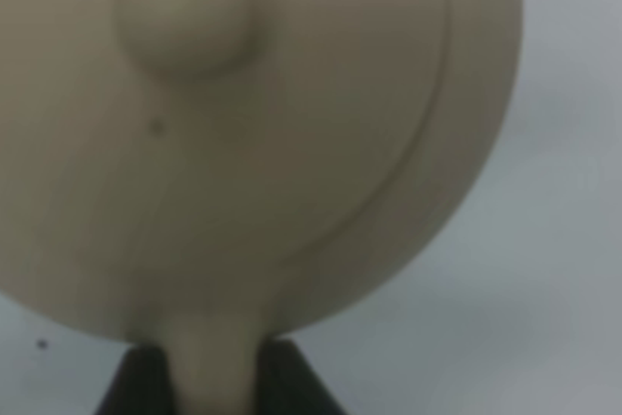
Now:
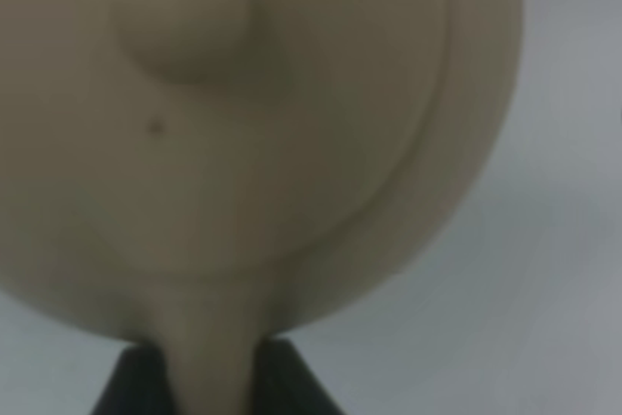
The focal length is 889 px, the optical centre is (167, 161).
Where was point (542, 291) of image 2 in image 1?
out of view
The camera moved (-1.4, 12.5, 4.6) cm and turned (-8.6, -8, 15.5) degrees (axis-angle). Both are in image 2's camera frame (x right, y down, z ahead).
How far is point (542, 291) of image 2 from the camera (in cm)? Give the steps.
Match in image 1: out of view, so can't triangulate
Estimated depth ≈ 26.7 cm
